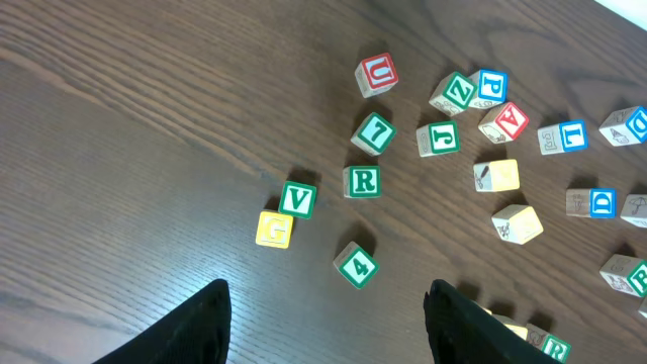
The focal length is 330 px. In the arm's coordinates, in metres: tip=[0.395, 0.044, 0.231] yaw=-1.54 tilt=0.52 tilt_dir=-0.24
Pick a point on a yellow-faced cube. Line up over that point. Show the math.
Yellow-faced cube: at (273, 233)
Going straight down, the gripper lands at: (289, 228)
Offset right in the image ≈ -0.015 m
Offset up in the image ≈ -0.004 m
Image right, in the arm's axes = (cos(yaw), sin(yaw)) = (cos(-1.54), sin(-1.54)) = (0.031, -1.000)
Image up, in the arm's axes = (-sin(yaw), cos(yaw)) = (1.000, 0.031)
Move = offset right × image right + offset up × image up = -0.015 × (0.031, -1.000) + (-0.004) × (1.000, 0.031) = (-0.004, 0.015) m
Target = tip + move = (0.395, 0.044) + (-0.004, 0.015) = (0.391, 0.059) m
Distance to move = √((-0.004)² + 0.015²) = 0.016 m
Lined up to begin with (within 0.02 m)? 0.016 < 0.02, so yes
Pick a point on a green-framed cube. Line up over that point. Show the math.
Green-framed cube: at (299, 193)
Going straight down, the gripper lands at: (289, 228)
Offset right in the image ≈ 0.008 m
Offset up in the image ≈ 0.033 m
Image right, in the arm's axes = (cos(yaw), sin(yaw)) = (cos(-1.54), sin(-1.54)) = (0.031, -1.000)
Image up, in the arm's axes = (-sin(yaw), cos(yaw)) = (1.000, 0.031)
Move = offset right × image right + offset up × image up = 0.008 × (0.031, -1.000) + 0.033 × (1.000, 0.031) = (0.033, -0.007) m
Target = tip + move = (0.395, 0.044) + (0.033, -0.007) = (0.428, 0.037) m
Distance to move = √(0.033² + (-0.007)²) = 0.034 m
Lined up to begin with (within 0.02 m)? 0.034 ≥ 0.02, so no
